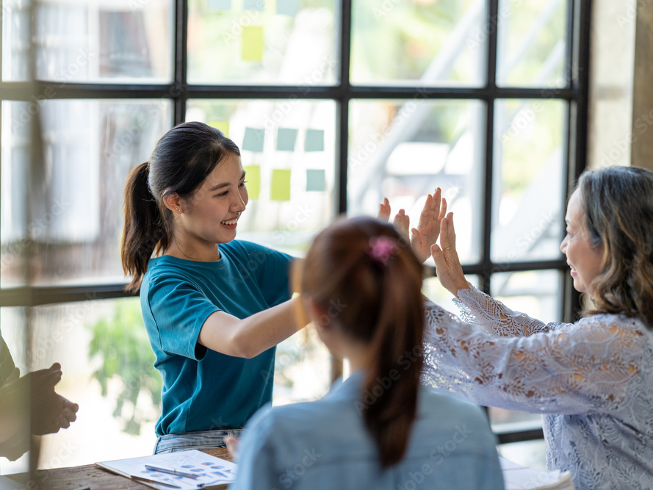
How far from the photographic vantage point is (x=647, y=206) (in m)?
2.94

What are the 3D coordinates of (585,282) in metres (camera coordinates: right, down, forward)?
(0.54, 0.08, 3.14)

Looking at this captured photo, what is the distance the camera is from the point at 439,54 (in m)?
5.76

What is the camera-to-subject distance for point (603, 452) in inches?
118

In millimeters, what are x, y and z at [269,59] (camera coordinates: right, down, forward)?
(-195, -640, 5178)

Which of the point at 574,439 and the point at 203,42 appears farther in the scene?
the point at 203,42

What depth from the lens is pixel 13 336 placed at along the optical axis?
14.5ft

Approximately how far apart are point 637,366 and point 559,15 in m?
3.41

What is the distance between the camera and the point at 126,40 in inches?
187

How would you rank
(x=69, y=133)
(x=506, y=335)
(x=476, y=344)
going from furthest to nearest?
(x=69, y=133) > (x=506, y=335) > (x=476, y=344)

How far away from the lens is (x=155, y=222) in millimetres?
3959

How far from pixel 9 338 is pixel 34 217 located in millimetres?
365

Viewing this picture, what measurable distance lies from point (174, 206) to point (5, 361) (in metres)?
0.57

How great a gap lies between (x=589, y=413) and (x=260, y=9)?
249 centimetres

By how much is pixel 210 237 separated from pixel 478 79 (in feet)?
7.47

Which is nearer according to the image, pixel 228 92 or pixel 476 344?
pixel 476 344

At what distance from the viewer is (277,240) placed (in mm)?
5392

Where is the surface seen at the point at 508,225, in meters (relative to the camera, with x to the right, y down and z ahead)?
(0.75, -0.08, 6.15)

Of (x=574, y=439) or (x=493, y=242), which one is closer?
(x=574, y=439)

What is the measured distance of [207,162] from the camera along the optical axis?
12.3ft

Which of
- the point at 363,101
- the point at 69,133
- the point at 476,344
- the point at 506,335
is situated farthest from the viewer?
the point at 363,101

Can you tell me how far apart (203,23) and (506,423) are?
2341 millimetres

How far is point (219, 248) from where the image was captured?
4.15 meters
